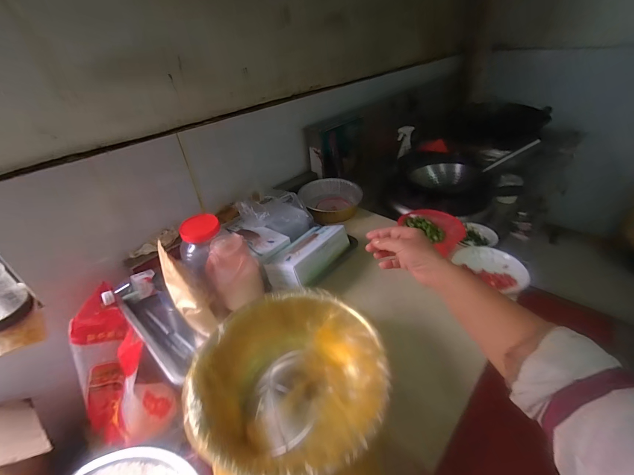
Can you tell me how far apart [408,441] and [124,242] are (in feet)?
2.827

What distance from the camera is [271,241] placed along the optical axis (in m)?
0.818

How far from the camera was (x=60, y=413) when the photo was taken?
2.854ft

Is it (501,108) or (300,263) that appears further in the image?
(501,108)

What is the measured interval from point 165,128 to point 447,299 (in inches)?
31.07

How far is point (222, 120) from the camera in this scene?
864 millimetres

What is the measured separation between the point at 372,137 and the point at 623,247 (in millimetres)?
1548

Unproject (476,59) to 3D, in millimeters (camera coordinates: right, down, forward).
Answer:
(843, -947, 1558)

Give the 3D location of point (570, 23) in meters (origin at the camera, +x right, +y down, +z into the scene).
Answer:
(1.095, -0.926, 1.271)

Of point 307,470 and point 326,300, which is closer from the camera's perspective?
point 307,470

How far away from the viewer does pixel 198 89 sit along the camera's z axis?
799 mm

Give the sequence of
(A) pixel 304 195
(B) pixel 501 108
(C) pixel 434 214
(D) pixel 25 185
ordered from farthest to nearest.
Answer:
(B) pixel 501 108 → (A) pixel 304 195 → (C) pixel 434 214 → (D) pixel 25 185

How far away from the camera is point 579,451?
24.3cm

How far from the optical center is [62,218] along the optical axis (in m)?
0.708

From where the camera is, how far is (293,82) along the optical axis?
39.54 inches

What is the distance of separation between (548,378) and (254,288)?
23.77 inches

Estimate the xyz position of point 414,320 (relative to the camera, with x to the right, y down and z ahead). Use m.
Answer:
(0.220, 0.187, 0.662)

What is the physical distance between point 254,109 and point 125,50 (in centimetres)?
34.7

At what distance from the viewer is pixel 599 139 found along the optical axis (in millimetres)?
1399

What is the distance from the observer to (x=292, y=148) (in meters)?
1.048

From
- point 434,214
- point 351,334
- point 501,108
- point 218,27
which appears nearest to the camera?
point 351,334

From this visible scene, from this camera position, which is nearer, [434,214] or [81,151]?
[81,151]

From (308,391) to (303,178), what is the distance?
0.757 meters
